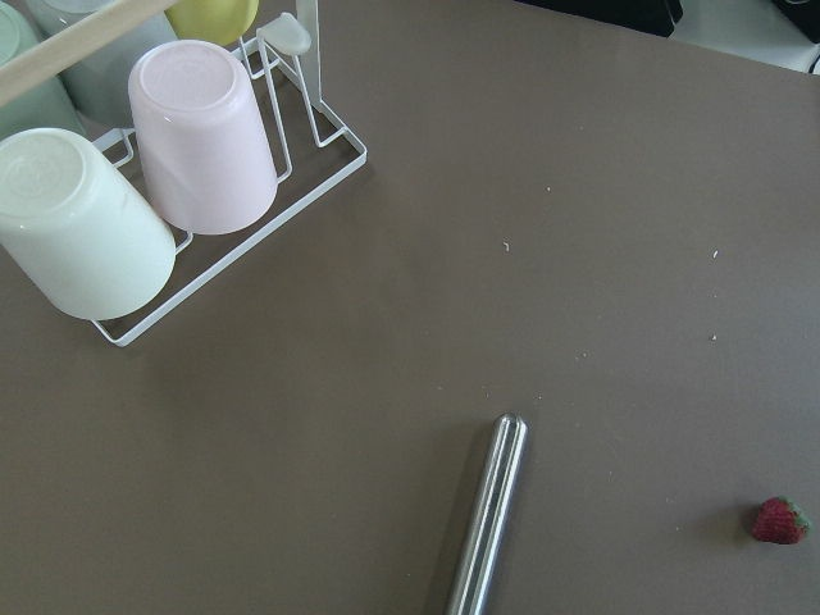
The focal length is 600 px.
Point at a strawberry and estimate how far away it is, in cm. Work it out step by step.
Pixel: (782, 524)
Endpoints: (762, 541), (796, 506)
Size in pixels = √((796 − 762)² + (541 − 506)²) = 49 px
Real size ≈ 3.4 cm
Distance = focal length × real size ÷ size in pixels = 600 × 3.4 ÷ 49 = 41.6 cm
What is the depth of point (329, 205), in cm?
45.4
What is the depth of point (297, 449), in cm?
40.4
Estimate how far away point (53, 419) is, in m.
0.39
